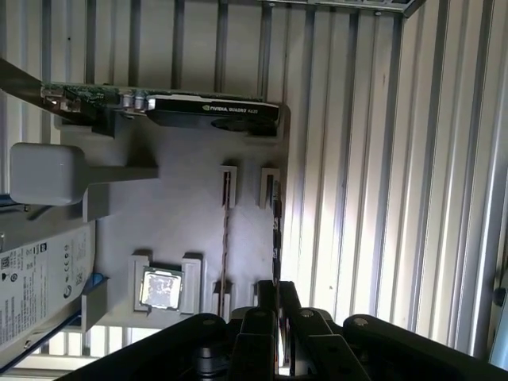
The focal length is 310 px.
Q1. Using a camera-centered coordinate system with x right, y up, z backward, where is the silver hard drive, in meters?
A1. (-0.148, -0.058, -0.215)

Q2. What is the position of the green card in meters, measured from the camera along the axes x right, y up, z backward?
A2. (-0.046, 0.059, -0.205)

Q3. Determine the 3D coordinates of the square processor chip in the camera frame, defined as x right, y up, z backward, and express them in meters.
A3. (-0.084, -0.084, -0.280)

